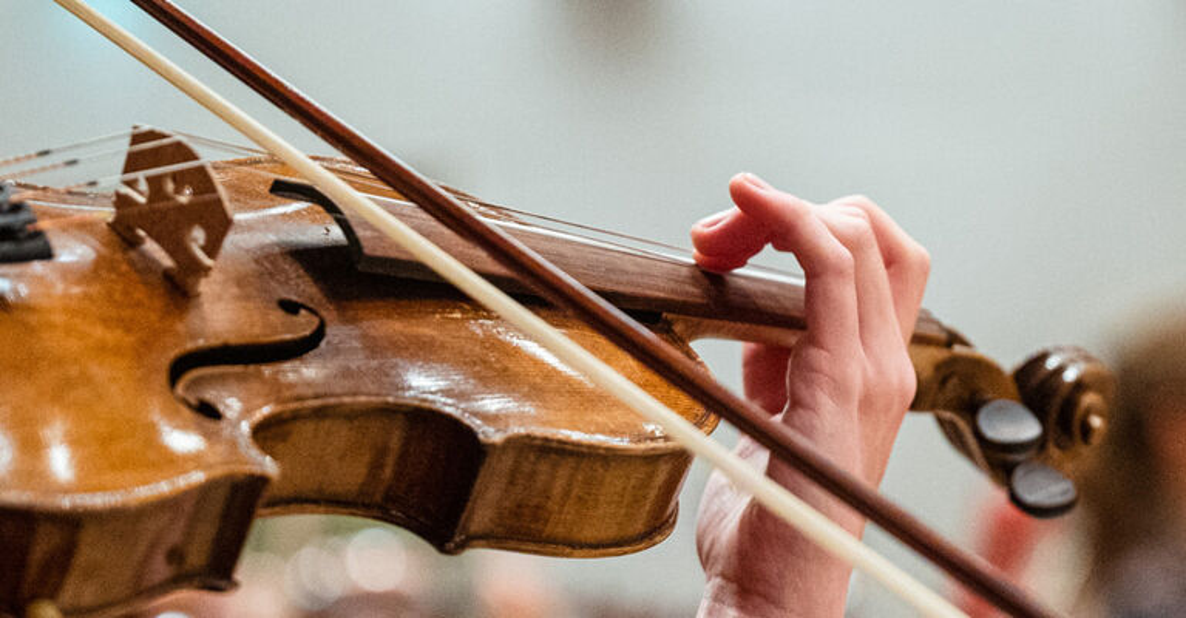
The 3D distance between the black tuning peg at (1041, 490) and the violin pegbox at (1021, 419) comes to three centimetres.
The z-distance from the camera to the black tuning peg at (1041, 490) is forty-two centimetres.
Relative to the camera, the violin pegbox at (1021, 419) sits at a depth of forty-four centimetres.
